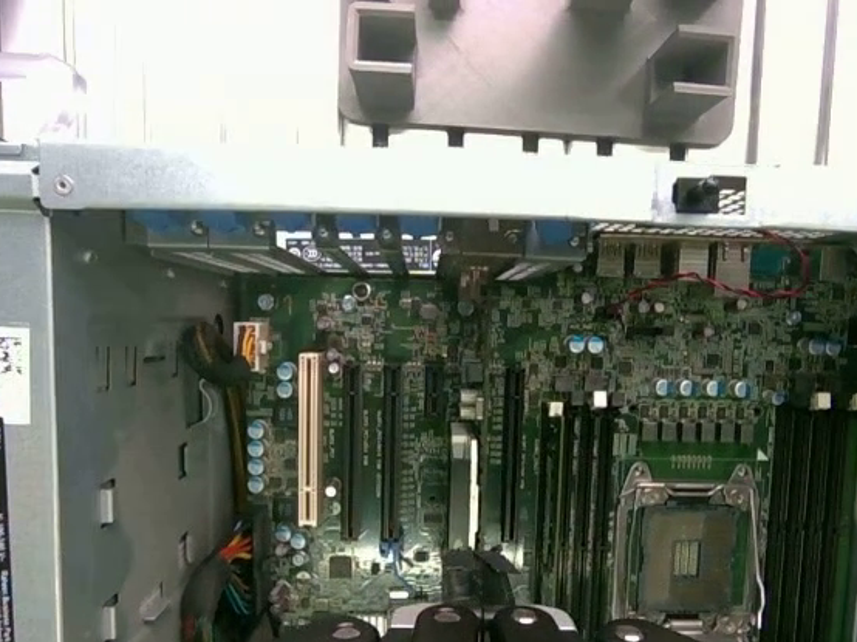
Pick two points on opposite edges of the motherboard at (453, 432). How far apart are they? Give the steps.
True size ≈ 28.4 cm
Opposite edges: (247, 428), (798, 439)
Size in pixels = √((798 - 247)² + (439 - 428)²) = 551 px
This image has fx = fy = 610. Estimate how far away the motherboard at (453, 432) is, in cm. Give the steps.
Depth = focal length · true size / size in pixels = 610 · 28.4 / 551 = 31.4 cm
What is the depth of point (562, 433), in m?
0.284
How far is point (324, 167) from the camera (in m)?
0.155
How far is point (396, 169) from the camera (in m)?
0.155
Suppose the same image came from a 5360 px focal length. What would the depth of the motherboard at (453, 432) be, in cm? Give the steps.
Depth = focal length · true size / size in pixels = 5360 · 28.4 / 551 = 276.3 cm
